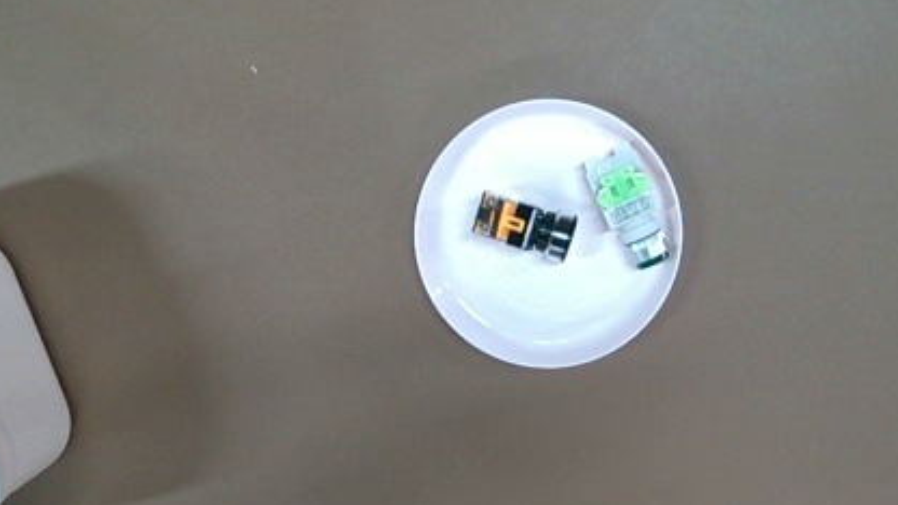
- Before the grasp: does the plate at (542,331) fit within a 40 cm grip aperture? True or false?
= true
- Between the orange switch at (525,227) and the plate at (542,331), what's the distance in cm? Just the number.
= 8.3
